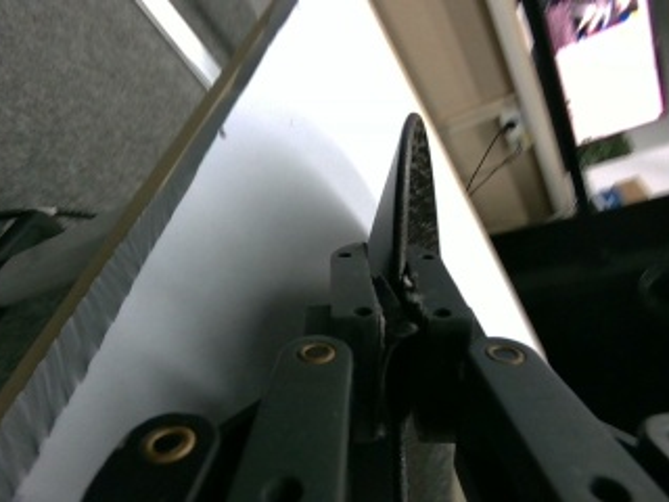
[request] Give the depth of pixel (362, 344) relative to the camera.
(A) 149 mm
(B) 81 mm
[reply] (B)
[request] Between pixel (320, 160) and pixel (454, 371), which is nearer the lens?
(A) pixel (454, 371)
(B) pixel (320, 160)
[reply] (A)
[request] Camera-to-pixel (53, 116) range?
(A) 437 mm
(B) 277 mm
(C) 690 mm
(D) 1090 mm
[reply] (C)
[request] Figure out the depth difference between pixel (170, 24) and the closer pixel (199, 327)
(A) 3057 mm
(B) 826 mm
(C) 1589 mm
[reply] (B)
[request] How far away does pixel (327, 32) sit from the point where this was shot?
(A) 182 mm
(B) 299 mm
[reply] (B)
